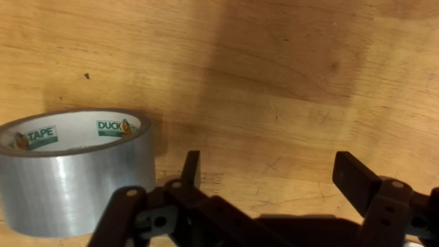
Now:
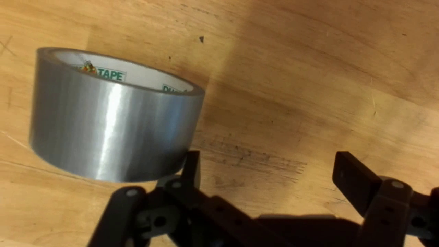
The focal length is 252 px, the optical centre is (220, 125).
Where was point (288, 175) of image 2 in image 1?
[208, 186]
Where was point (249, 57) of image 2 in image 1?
[139, 85]
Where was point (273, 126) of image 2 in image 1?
[180, 145]
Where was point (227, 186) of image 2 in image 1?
hidden
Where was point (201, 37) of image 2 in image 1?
[85, 74]
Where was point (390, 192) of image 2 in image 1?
on the gripper
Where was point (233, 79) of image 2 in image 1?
[128, 107]
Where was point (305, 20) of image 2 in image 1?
[184, 42]
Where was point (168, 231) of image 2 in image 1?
on the gripper
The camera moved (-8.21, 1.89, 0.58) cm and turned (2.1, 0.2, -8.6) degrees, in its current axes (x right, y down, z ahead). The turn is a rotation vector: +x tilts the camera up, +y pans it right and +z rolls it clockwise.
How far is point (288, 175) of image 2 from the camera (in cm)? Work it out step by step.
Same point in image 1: (208, 186)
Lens distortion: small
With the camera's turn undone = (208, 186) rotated by (-2.1, -0.2, 8.6) degrees = (197, 193)
Shift in x = 197 - 288 = -91 px
Pixels from centre = 197 - 220 = -23 px
Depth = (focal length * move right - pixels from centre * move ahead) / shift = (252 * (-8.21) - (-23) * 0.58) / (-91) = (-2068.92 - (-13.34)) / (-91) = -2055.58 / (-91) = 22.6 cm
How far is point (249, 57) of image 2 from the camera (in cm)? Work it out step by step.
Same point in image 1: (139, 85)
Lens distortion: small
With the camera's turn undone = (139, 85) rotated by (-2.1, -0.2, 8.6) degrees = (145, 83)
Shift in x = 145 - 249 = -104 px
Pixels from centre = 145 - 220 = -75 px
Depth = (focal length * move right - pixels from centre * move ahead) / shift = (252 * (-8.21) - (-75) * 0.58) / (-104) = (-2068.92 - (-43.5)) / (-104) = -2025.42 / (-104) = 19.5 cm
